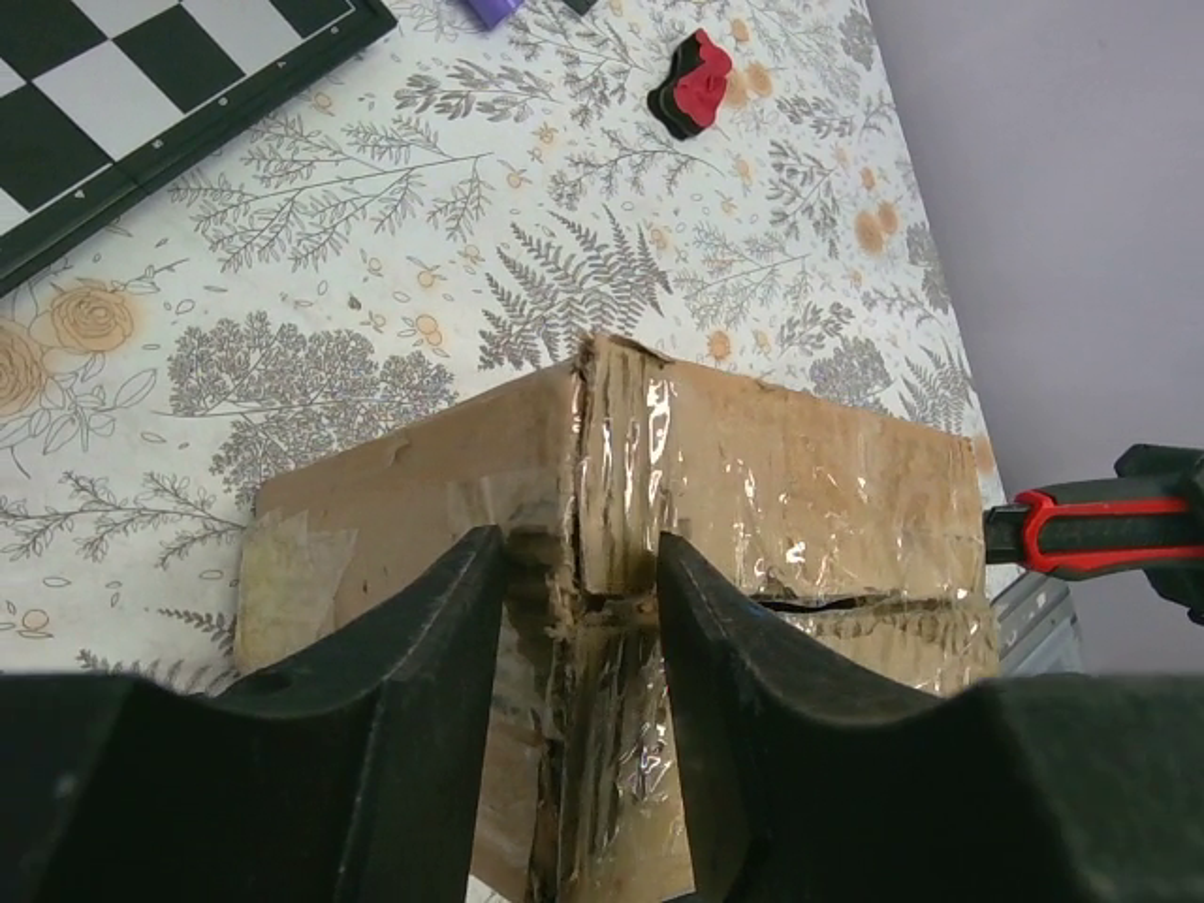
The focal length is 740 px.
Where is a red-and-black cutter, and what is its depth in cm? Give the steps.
Pixel: (1093, 527)
Edges: (1088, 482), (1098, 574)
Size in pixels = sqrt((1098 - 1088)^2 + (574 - 482)^2) = 93 px
Actual size: about 3.2 cm
Distance from the camera = focal length * actual size / size in pixels = 740 * 3.2 / 93 = 25.5 cm
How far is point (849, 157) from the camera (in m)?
0.629
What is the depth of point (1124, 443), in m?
0.662
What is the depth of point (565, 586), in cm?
12.8
